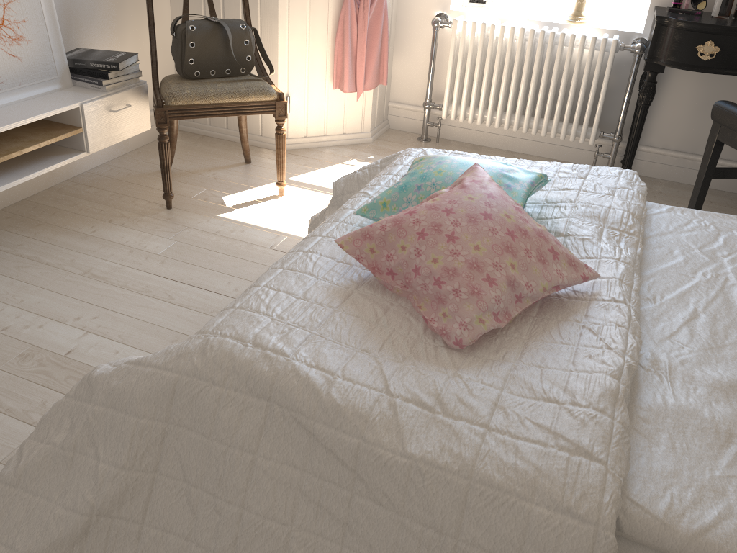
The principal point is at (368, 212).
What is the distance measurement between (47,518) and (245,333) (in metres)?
0.42

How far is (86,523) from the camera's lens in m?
0.99

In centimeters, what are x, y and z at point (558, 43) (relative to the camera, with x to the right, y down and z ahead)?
(92, -82, 307)

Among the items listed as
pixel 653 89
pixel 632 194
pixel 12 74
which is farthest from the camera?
pixel 653 89

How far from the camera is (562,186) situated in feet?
5.41

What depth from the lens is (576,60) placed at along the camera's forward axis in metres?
3.03

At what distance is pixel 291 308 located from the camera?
113cm

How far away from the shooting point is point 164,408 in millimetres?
1016

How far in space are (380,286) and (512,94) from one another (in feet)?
7.29

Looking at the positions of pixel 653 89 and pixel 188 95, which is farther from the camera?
pixel 653 89

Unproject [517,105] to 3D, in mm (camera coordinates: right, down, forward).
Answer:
(752, -542, 3215)

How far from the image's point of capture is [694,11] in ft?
9.01

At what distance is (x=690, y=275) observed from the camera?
1392mm

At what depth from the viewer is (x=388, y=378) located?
98 cm

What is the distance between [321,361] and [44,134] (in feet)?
5.74

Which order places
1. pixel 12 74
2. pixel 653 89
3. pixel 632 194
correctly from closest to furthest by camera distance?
pixel 632 194, pixel 12 74, pixel 653 89

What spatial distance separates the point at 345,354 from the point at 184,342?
27cm

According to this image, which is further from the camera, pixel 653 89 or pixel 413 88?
pixel 413 88

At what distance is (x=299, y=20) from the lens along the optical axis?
302 cm

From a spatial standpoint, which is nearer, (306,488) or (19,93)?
(306,488)

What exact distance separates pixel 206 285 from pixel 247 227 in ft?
1.41

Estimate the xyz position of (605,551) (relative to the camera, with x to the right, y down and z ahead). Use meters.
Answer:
(0.29, 0.41, 0.77)

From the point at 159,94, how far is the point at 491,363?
6.20 feet
